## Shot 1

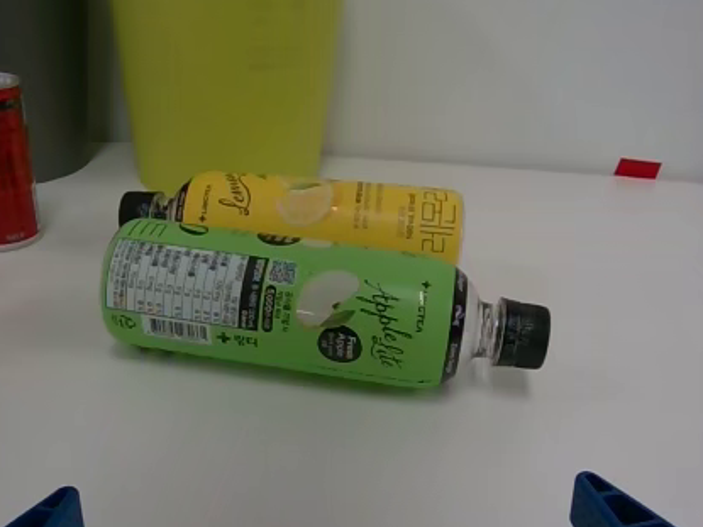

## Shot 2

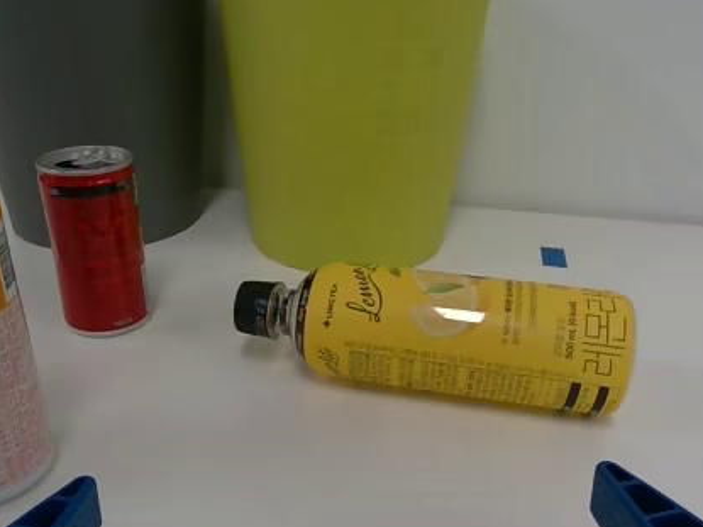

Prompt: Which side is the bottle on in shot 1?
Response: left

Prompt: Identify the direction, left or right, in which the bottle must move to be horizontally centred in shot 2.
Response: left

